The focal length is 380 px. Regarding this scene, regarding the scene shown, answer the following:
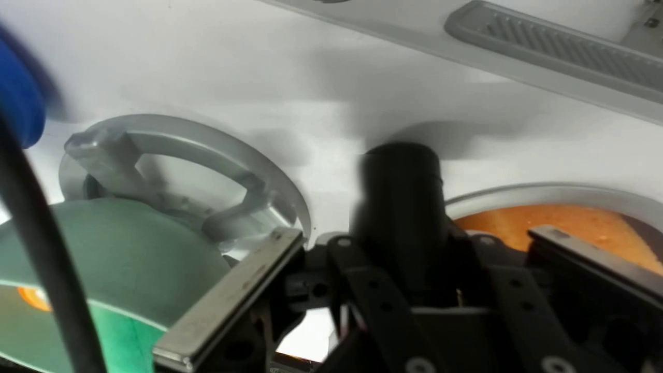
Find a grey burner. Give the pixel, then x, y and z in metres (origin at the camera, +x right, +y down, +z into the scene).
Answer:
(104, 155), at (-0.090, -0.013, 0.151)

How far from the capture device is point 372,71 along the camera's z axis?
0.432 ft

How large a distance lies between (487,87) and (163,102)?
12.4cm

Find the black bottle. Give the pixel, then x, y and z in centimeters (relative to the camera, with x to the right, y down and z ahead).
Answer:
[402,181], at (2.5, -0.2, 13.5)

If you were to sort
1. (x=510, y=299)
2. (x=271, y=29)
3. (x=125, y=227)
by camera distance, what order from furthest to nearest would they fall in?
1. (x=125, y=227)
2. (x=271, y=29)
3. (x=510, y=299)

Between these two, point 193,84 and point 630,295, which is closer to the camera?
point 630,295

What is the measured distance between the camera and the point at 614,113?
0.426 ft

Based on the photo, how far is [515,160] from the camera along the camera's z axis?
149 mm

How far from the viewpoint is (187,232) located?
6.39 inches

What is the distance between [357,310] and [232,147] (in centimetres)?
9.6

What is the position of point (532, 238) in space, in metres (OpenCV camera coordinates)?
(0.066, 0.017, 0.125)

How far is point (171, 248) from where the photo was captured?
5.87 inches

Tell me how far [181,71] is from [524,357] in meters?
0.140

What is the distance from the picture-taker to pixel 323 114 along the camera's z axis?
0.483 ft

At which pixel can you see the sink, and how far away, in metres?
(549, 191), 0.155 metres

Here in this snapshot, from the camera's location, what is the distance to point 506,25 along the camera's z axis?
164 mm

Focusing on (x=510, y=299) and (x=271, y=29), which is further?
(x=271, y=29)

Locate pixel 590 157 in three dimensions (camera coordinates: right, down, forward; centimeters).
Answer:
(9.7, -1.2, 14.3)

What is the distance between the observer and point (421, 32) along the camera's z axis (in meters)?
0.135

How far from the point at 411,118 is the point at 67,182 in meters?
0.168
